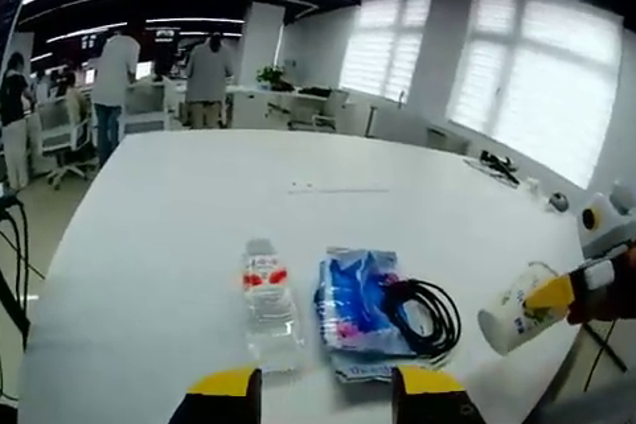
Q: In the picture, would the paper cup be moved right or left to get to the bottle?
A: Left.
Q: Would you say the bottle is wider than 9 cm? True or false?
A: False.
